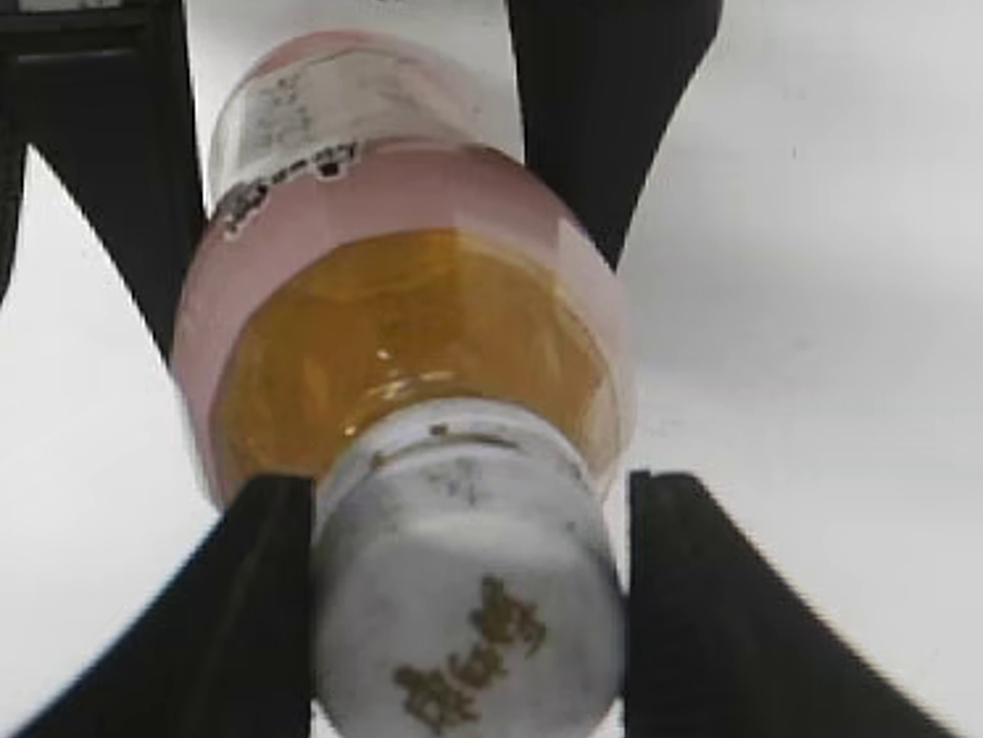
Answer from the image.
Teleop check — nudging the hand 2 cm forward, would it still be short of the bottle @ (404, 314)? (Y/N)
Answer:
Y
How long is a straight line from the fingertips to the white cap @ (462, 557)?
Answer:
~0.3 in
